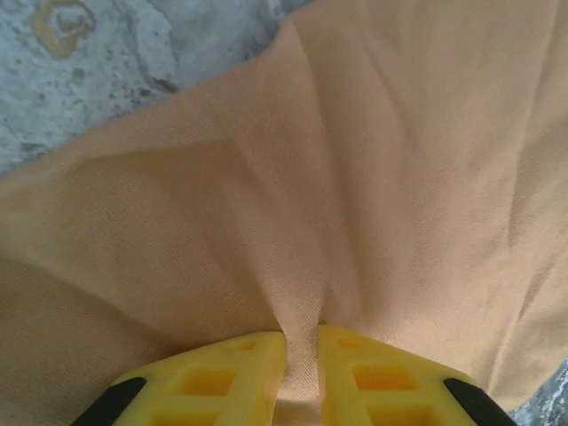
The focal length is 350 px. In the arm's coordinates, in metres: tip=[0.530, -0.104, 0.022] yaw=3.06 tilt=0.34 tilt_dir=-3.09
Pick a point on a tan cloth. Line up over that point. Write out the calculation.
Tan cloth: pixel (366, 181)
Spot straight below the gripper: (293, 344)
Error right in the image ≈ 0.016 m
Error up in the image ≈ 0.044 m
Image right, in the arm's axes = (cos(yaw), sin(yaw)) = (cos(3.06), sin(3.06)) = (-0.997, 0.082)
Image up, in the arm's axes = (-sin(yaw), cos(yaw)) = (-0.082, -0.997)
Move = error right × image right + error up × image up = 0.016 × (-0.997, 0.082) + 0.044 × (-0.082, -0.997) = (-0.020, -0.043) m
Goal = tip + move = (0.530, -0.104) + (-0.020, -0.043) = (0.510, -0.147) m
Length of the move = √((-0.020)² + (-0.043)²) = 0.047 m
Lined up before the move (within 0.02 m)? 0.047 ≥ 0.02, so no
